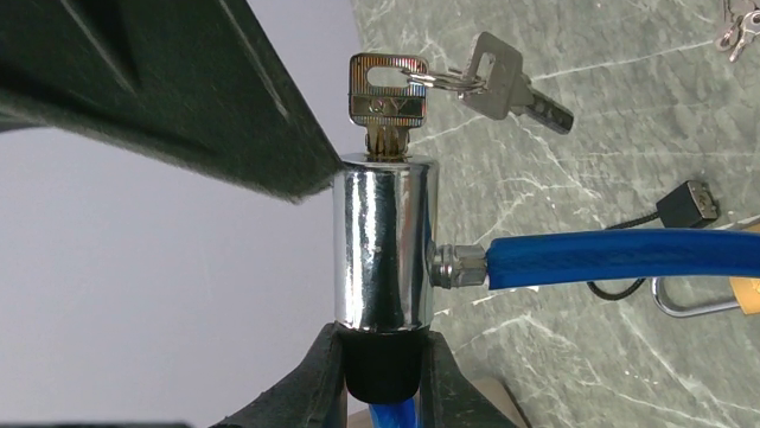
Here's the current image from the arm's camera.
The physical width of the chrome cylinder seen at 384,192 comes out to 2.2 centimetres.
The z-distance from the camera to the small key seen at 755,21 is 32.8 centimetres.
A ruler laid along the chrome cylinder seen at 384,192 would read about 3.8 centimetres.
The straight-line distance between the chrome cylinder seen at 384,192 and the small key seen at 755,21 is 34.8 centimetres.
